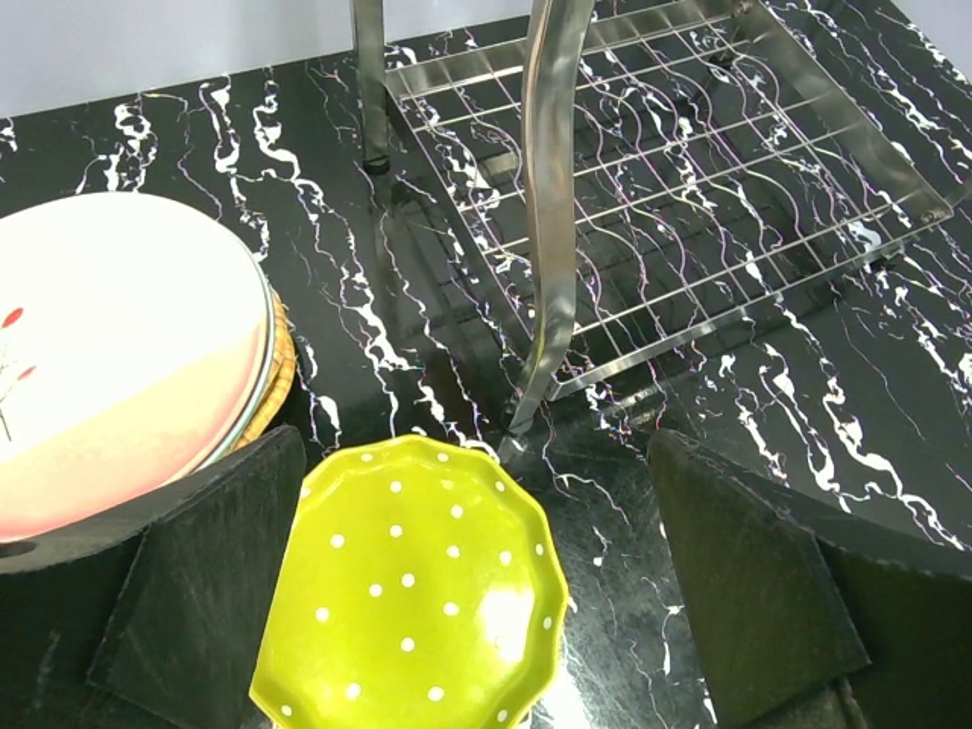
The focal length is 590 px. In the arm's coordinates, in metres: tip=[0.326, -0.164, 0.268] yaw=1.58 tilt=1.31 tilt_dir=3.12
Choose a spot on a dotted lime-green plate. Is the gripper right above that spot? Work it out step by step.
Dotted lime-green plate: at (416, 618)
Where the gripper would land: (439, 569)
Error right in the image ≈ -0.012 m
Error up in the image ≈ -0.029 m
Image right, in the arm's axes = (cos(yaw), sin(yaw)) = (cos(1.58), sin(1.58)) = (-0.009, 1.000)
Image up, in the arm's axes = (-sin(yaw), cos(yaw)) = (-1.000, -0.009)
Move = error right · image right + error up · image up = -0.012 · (-0.009, 1.000) + (-0.029) · (-1.000, -0.009) = (0.029, -0.012) m
Goal = tip + move = (0.326, -0.164) + (0.029, -0.012) = (0.355, -0.176) m
Distance to move = √(0.029² + (-0.012)²) = 0.031 m
Lined up (within 0.02 m)? 0.031 ≥ 0.02, so no
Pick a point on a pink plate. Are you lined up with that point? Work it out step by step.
Pink plate: at (137, 302)
Where the gripper would land: (439, 569)
Error right in the image ≈ -0.182 m
Error up in the image ≈ 0.131 m
Image right, in the arm's axes = (cos(yaw), sin(yaw)) = (cos(1.58), sin(1.58)) = (-0.009, 1.000)
Image up, in the arm's axes = (-sin(yaw), cos(yaw)) = (-1.000, -0.009)
Move = error right · image right + error up · image up = -0.182 · (-0.009, 1.000) + 0.131 · (-1.000, -0.009) = (-0.129, -0.183) m
Goal = tip + move = (0.326, -0.164) + (-0.129, -0.183) = (0.197, -0.347) m
Distance to move = √((-0.129)² + (-0.183)²) = 0.224 m
Lined up (within 0.02 m)? 0.224 ≥ 0.02, so no
